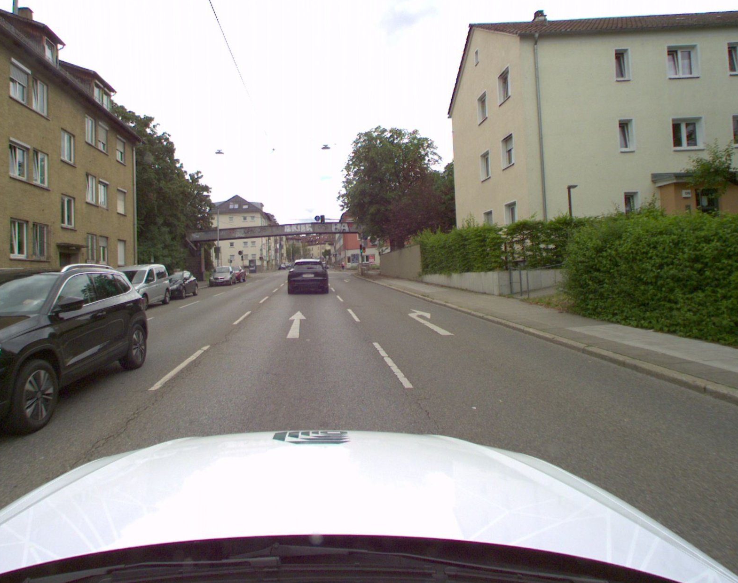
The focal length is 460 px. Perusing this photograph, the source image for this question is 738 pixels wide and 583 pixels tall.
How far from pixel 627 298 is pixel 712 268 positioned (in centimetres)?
192

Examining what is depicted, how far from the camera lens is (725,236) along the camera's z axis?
749cm

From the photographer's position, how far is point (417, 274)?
2880 centimetres

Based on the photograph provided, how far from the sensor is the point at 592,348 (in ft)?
25.3

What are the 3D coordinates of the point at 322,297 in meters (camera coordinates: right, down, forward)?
(-2.06, 0.24, 19.04)

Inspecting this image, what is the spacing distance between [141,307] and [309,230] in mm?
47559

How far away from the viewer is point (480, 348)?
27.2 ft

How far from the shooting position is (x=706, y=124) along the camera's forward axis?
19.9 metres

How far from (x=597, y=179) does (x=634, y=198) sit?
243 cm

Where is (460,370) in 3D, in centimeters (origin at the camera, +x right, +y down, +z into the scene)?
(120, 106, 665)

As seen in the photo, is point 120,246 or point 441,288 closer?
point 441,288

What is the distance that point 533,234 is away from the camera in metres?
17.1

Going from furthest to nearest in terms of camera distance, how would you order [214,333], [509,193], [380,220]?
[380,220], [509,193], [214,333]

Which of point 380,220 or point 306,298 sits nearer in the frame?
point 306,298

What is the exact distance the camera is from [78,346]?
192 inches

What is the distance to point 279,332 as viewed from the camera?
9.93m

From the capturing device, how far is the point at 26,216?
15035 mm

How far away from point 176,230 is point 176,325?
2839 centimetres

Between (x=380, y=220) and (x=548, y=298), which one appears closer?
(x=548, y=298)

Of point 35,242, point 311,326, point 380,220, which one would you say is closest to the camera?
point 311,326

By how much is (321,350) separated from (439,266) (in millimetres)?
16875

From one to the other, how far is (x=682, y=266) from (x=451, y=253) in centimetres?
1380

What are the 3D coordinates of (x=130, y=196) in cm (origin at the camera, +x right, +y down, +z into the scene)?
(-1402, -545, 2468)
